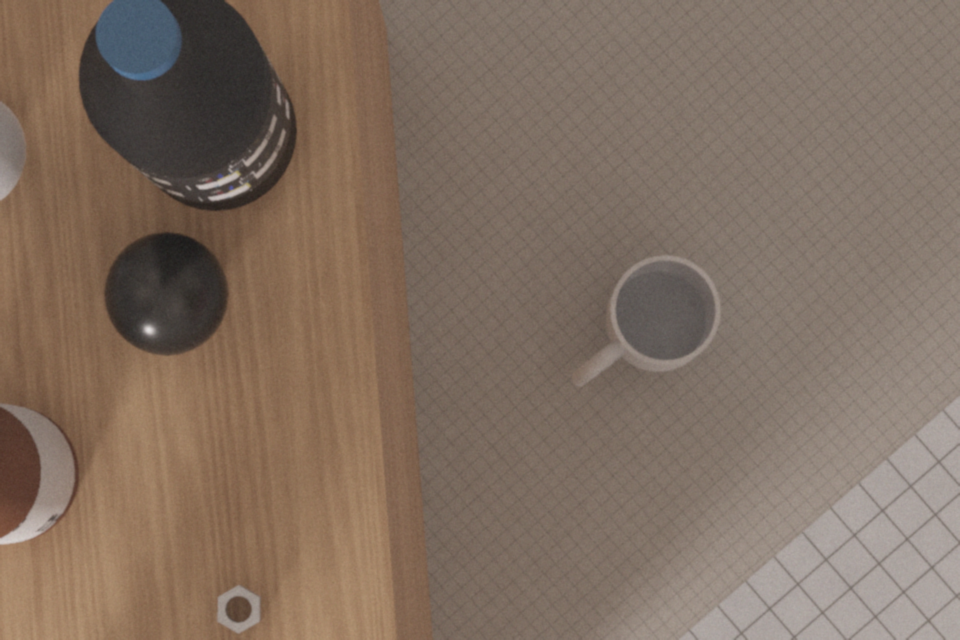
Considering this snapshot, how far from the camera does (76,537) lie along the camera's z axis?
4.646 ft

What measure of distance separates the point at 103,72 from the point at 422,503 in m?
0.79

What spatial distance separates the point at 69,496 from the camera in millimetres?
1398

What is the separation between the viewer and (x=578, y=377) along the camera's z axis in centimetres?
189.3

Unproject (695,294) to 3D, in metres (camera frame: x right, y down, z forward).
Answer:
(0.139, -0.016, 1.963)

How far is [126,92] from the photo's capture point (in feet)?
3.91

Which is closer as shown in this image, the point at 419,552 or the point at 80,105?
the point at 80,105

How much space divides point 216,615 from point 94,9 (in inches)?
11.42

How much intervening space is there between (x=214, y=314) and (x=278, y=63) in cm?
13.0

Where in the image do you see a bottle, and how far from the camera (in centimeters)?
(188, 100), 119.7 centimeters

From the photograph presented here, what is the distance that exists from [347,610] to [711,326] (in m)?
0.53

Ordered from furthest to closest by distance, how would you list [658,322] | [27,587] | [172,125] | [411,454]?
[658,322] → [411,454] → [27,587] → [172,125]

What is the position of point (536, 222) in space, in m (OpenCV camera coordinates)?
(0.037, -0.063, 1.971)

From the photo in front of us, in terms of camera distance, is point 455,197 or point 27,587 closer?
point 27,587

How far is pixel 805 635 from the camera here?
2.81 m

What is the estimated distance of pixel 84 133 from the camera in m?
1.43

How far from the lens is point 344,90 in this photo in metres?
1.43

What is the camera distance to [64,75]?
4.686ft

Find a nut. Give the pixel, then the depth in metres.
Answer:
[228, 619], 1.403 metres
